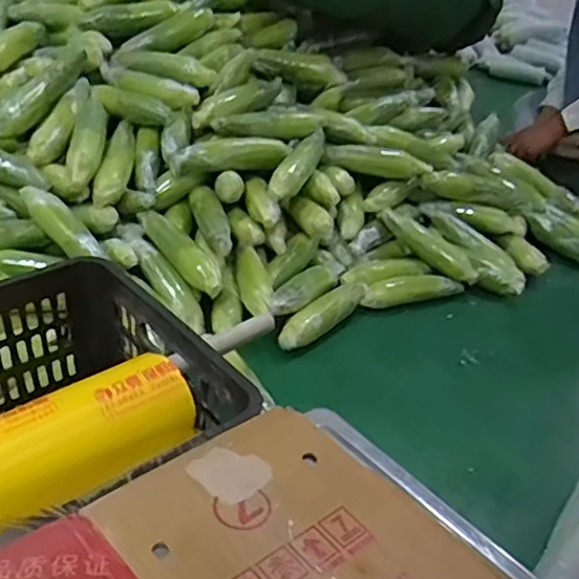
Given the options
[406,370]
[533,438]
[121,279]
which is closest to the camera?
[121,279]

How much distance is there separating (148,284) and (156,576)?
2.331 ft

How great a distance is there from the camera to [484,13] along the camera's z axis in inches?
54.33

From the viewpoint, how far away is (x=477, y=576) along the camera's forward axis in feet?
1.449

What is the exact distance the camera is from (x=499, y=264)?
4.061ft

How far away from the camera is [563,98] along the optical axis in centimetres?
159.2

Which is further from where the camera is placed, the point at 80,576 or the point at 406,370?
the point at 406,370

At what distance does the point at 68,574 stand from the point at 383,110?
3.630 ft

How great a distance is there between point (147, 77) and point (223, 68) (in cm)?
14.4

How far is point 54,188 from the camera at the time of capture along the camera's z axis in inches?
44.48

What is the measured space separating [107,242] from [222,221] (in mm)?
198

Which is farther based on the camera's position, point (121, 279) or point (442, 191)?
point (442, 191)

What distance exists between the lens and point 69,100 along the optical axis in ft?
3.916

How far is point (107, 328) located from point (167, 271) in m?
0.322

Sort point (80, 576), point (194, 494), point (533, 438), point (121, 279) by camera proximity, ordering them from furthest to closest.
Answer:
point (533, 438), point (121, 279), point (194, 494), point (80, 576)

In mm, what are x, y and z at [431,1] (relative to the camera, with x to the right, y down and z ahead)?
(298, -599, 1439)

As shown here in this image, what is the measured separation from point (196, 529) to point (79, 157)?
82.4cm

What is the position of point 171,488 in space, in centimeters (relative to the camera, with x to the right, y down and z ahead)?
(-9.0, 15.1, 47.3)

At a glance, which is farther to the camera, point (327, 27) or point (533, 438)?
point (327, 27)

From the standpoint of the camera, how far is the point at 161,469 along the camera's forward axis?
49.3 cm

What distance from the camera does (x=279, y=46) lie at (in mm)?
1353

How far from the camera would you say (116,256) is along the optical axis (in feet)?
3.424

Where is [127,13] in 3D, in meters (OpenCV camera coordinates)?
(-0.318, -0.535, 1.319)
